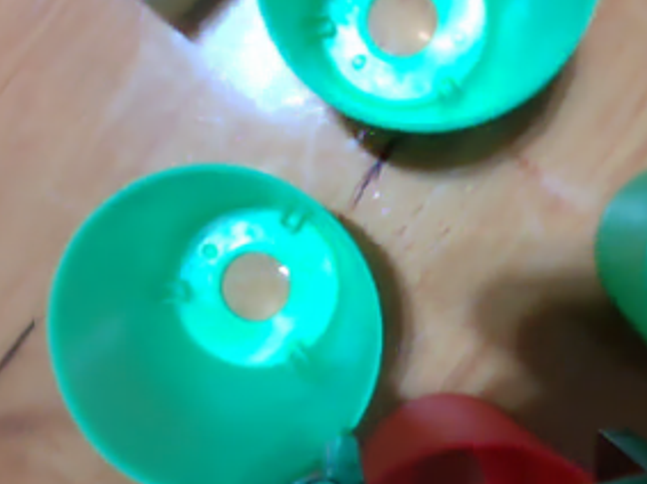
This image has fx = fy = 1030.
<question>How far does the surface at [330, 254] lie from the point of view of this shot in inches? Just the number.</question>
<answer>12.7</answer>
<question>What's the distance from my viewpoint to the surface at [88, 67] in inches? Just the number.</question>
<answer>12.7</answer>
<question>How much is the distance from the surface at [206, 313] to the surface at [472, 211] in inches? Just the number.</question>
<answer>3.5</answer>
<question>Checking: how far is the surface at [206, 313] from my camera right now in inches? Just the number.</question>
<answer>12.8</answer>
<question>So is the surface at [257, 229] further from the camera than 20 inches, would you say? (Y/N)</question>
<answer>N.</answer>
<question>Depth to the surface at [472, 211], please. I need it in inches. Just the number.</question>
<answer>12.6</answer>
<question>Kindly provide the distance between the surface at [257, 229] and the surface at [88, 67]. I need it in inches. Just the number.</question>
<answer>2.9</answer>
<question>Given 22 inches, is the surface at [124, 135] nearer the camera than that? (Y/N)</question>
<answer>Y.</answer>
